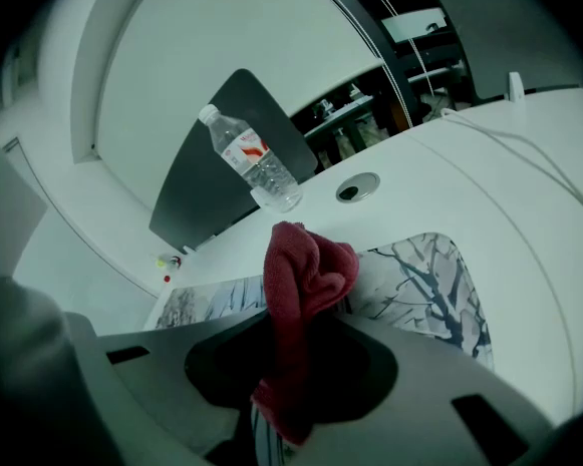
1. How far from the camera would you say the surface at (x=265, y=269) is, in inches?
about 3.9 in
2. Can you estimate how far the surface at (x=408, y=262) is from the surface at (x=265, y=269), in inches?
about 4.3 in
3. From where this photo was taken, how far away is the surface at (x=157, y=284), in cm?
about 72.4 cm
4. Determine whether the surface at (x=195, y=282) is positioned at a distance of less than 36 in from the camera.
yes
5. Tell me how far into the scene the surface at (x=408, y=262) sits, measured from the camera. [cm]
about 10.0 cm
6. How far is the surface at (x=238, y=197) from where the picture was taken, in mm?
about 381 mm
